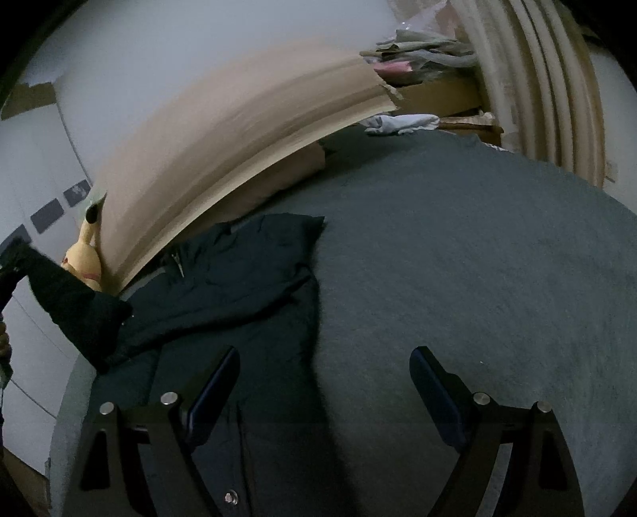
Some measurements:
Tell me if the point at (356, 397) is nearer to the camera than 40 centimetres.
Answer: yes
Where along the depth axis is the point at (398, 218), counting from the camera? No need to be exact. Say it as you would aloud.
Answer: thirty centimetres
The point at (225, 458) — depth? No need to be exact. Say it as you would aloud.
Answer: fourteen centimetres
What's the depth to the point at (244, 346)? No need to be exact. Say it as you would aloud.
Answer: twenty-three centimetres
